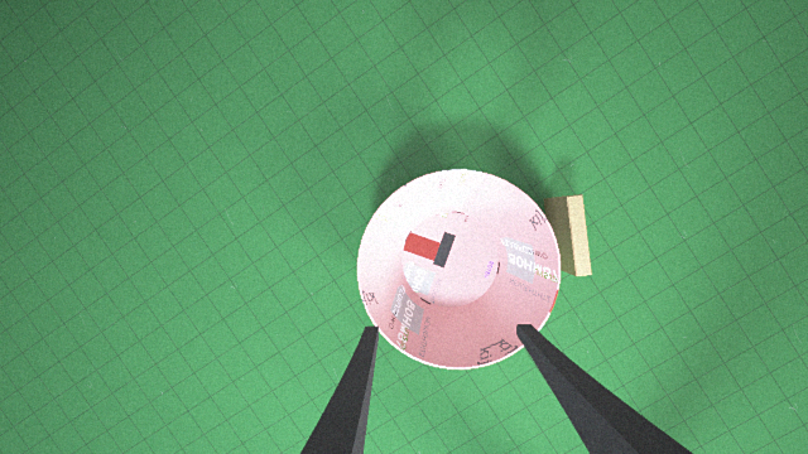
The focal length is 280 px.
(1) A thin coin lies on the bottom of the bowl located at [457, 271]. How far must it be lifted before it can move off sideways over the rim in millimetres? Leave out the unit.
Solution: 52
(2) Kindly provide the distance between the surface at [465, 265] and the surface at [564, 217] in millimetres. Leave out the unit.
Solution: 96
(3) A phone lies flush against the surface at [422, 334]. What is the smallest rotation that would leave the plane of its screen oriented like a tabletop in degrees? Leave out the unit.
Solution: 59
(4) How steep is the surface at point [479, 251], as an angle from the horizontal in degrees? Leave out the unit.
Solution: 0
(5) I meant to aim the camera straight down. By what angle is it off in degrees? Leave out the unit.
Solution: 4
